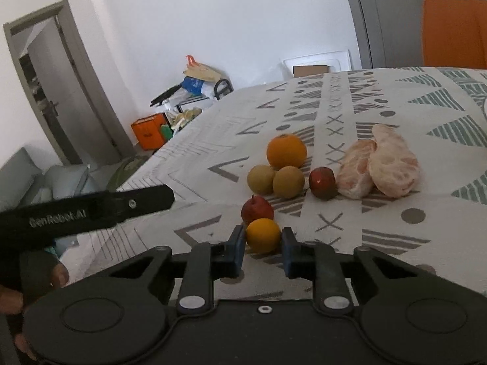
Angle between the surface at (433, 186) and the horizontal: 0 degrees
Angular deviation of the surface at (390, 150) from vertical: 69 degrees
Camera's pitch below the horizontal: 35 degrees
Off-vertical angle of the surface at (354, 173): 64 degrees
